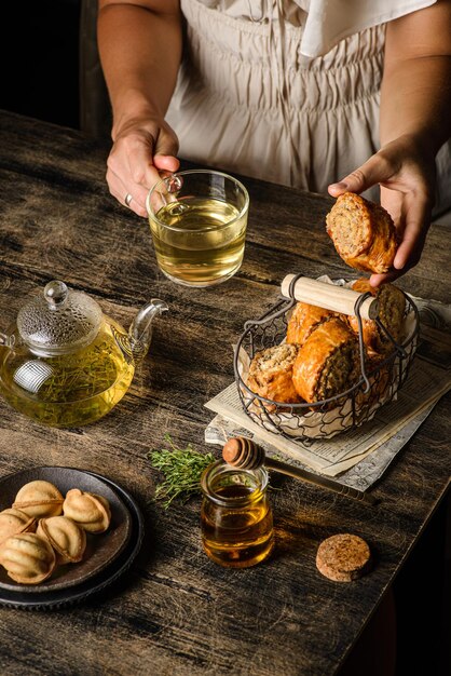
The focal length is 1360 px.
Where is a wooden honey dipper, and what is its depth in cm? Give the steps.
Position in the image: (258, 458)
Opposite edges: (223, 446), (378, 501)
Apparent span = sqrt((378 - 223)^2 + (501 - 446)^2) = 164 px
Physical span ≈ 13.6 cm
Depth = focal length * physical span / apparent span = 1360 * 13.6 / 164 = 112.8 cm
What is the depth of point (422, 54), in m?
1.586
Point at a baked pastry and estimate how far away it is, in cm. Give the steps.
Position in the image: (327, 362)
Opposite edges: (308, 401), (345, 324)
Apparent span = sqrt((345 - 308)^2 + (401 - 324)^2) = 85 px
Physical span ≈ 7.4 cm
Depth = focal length * physical span / apparent span = 1360 * 7.4 / 85 = 118.4 cm
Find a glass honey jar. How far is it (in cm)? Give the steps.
Position in the image: (235, 515)
Opposite edges: (229, 464), (243, 567)
Apparent span = sqrt((243 - 229)^2 + (567 - 464)^2) = 104 px
Physical span ≈ 8.5 cm
Depth = focal length * physical span / apparent span = 1360 * 8.5 / 104 = 111.2 cm
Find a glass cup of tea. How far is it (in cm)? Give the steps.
Position in the image: (199, 226)
Opposite edges: (196, 170), (200, 286)
Apparent span = sqrt((200 - 196)^2 + (286 - 170)^2) = 116 px
Physical span ≈ 12.3 cm
Depth = focal length * physical span / apparent span = 1360 * 12.3 / 116 = 144.2 cm
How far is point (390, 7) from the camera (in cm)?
154.7
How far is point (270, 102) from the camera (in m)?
1.734
